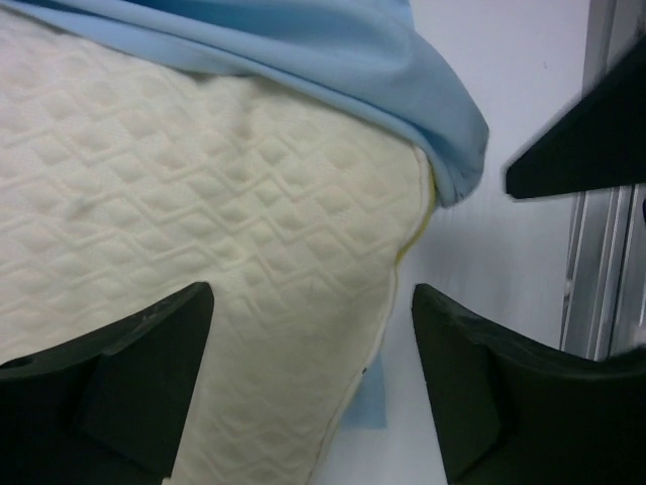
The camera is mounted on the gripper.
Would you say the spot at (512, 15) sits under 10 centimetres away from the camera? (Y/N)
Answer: N
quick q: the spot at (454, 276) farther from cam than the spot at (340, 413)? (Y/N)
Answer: Y
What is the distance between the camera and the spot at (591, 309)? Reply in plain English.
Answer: It's about 28.8 centimetres away.
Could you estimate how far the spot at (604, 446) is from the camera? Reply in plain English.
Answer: The spot at (604, 446) sits about 5.3 centimetres away.
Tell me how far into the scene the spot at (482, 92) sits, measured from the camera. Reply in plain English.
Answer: Close to 28.8 centimetres.
